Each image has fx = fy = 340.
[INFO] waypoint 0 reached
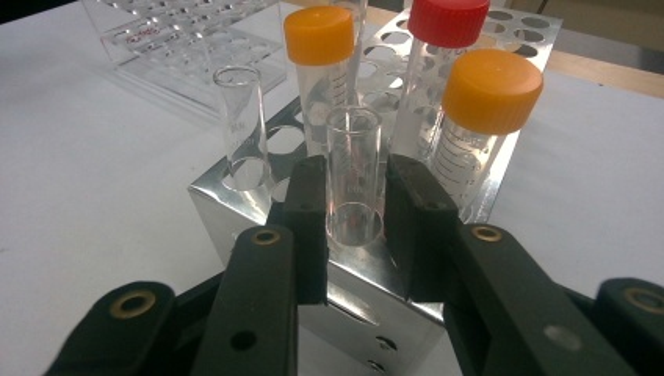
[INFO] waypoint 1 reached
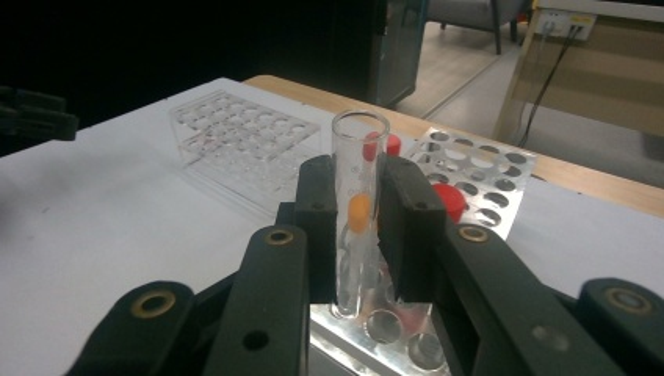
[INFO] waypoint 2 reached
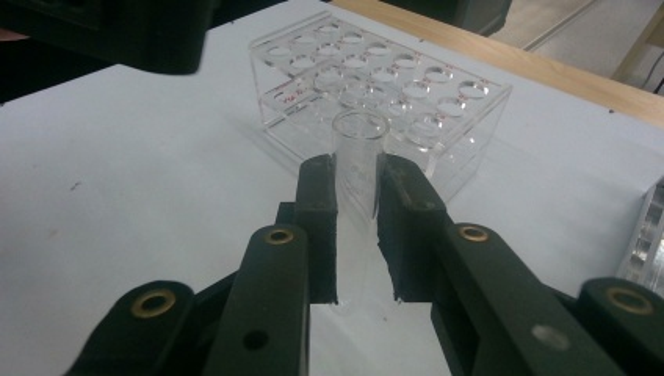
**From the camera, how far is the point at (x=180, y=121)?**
Approx. 11.6 inches

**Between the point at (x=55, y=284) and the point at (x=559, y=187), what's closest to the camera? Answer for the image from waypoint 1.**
The point at (x=55, y=284)

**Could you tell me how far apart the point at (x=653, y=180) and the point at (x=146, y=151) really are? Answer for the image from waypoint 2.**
Approx. 15.0 inches

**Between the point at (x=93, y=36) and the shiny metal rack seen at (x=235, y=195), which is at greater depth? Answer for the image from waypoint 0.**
The point at (x=93, y=36)

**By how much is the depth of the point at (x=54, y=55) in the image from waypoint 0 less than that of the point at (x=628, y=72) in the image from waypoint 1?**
32.9 inches

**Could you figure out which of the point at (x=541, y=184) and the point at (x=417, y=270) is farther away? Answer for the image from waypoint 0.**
The point at (x=541, y=184)

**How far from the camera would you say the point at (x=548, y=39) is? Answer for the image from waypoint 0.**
Approx. 8.3 inches

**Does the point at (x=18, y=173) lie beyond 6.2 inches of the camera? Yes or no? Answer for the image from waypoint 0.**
Yes

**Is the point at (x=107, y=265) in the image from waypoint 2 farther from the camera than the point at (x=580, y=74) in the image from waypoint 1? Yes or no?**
No

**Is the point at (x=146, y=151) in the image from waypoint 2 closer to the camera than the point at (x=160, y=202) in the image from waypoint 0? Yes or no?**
No

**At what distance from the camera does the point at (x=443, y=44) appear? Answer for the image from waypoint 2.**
Approx. 16.8 inches

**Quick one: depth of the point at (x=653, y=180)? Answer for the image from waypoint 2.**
Approx. 9.6 inches

